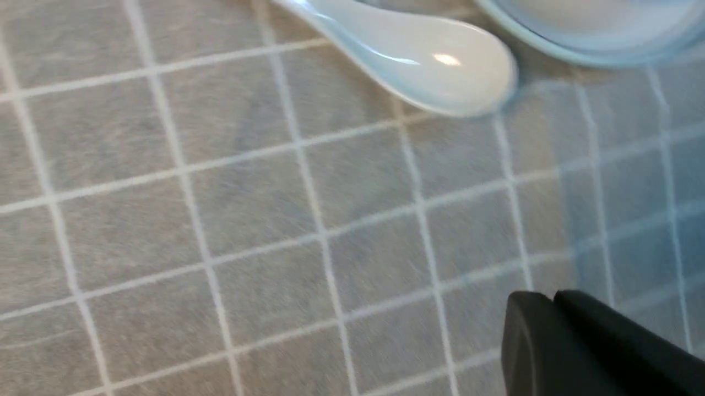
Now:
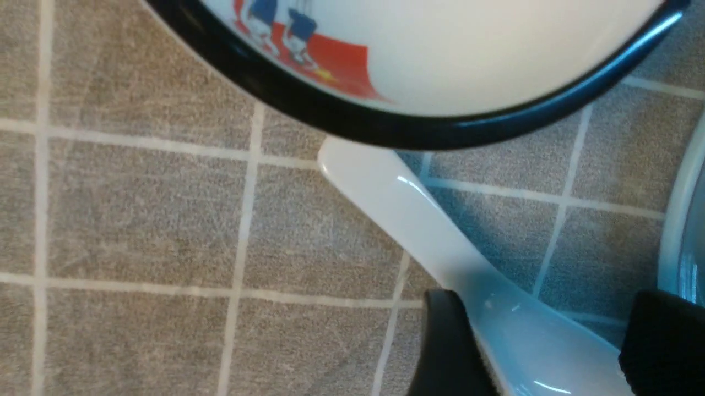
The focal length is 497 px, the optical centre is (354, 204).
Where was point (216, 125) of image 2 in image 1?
out of view
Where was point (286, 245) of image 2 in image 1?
[162, 29]
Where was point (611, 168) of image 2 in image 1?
out of view
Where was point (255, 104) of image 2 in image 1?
out of view
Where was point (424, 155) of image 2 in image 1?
out of view
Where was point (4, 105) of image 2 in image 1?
out of view
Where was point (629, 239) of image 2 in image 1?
out of view
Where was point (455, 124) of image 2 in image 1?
out of view
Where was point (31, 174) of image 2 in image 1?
out of view
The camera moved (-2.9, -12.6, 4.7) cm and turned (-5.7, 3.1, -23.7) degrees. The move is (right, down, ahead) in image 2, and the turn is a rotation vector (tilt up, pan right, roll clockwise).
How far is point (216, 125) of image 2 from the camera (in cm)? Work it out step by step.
Match in image 1: out of view, so can't triangulate
Depth by eye ≈ 12.4 cm
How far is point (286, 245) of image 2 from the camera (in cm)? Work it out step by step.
Match in image 1: (162, 29)
Lens distortion: small
Without the rotation = (162, 29) rotated by (5.7, -3.1, 23.7) degrees = (225, -105)
Shift in y = -105 - 245 = -350 px
Pixels from centre = -105 - 204 = -309 px
Depth = (focal length · move down - pixels from centre · move ahead) / shift = (497 · (-12.6) - (-309) · 4.7) / (-350) = (-6262.2 - (-1452.3)) / (-350) = -4809.9 / (-350) = 13.7 cm
